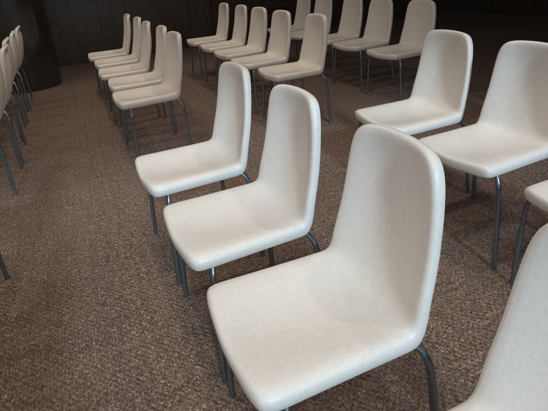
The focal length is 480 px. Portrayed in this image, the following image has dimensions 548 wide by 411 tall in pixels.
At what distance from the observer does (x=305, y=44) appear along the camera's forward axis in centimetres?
413

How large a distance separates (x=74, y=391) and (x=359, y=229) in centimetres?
114

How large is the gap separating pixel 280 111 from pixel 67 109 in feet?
13.4

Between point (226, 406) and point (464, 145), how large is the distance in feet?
4.95

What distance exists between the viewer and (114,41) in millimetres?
7830

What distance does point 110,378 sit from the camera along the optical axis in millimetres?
1815

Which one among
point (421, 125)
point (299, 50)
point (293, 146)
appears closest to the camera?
point (293, 146)

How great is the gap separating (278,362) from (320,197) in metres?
1.78

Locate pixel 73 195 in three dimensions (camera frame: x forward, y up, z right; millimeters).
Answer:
(3195, 69, -1313)

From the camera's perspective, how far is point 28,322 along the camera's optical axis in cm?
212

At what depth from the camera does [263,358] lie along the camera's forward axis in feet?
3.92

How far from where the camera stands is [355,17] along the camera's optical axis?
533cm

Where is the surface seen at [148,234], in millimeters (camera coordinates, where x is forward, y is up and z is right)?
(2675, -152, -680)

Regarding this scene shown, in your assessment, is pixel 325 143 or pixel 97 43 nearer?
pixel 325 143

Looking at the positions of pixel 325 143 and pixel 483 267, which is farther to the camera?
pixel 325 143

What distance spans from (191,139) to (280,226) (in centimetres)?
215

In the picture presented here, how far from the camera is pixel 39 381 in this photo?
1832 millimetres

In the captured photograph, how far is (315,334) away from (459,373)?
0.72m

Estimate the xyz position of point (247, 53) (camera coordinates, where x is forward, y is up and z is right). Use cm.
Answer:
(485, 158, -28)

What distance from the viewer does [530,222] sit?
2.47 meters

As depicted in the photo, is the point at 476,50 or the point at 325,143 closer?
the point at 325,143

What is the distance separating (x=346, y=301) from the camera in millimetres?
1366

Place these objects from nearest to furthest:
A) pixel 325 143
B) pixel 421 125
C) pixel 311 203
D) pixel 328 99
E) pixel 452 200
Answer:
pixel 311 203
pixel 421 125
pixel 452 200
pixel 325 143
pixel 328 99
